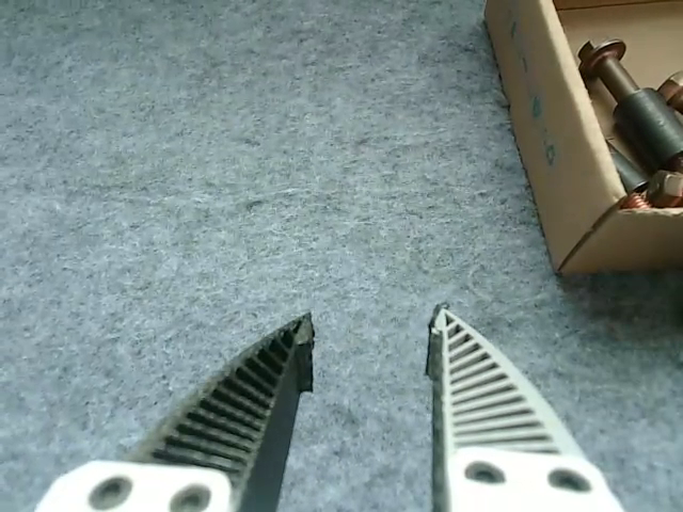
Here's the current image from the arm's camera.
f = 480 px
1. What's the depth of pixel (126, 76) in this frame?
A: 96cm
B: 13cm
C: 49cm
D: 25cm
D
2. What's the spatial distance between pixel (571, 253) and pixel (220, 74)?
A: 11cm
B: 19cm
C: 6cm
B
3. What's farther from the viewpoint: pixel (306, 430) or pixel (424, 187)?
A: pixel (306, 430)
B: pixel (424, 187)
B
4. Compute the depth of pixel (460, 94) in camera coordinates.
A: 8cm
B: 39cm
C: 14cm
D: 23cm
D
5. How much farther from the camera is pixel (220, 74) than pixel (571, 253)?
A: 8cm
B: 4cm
A
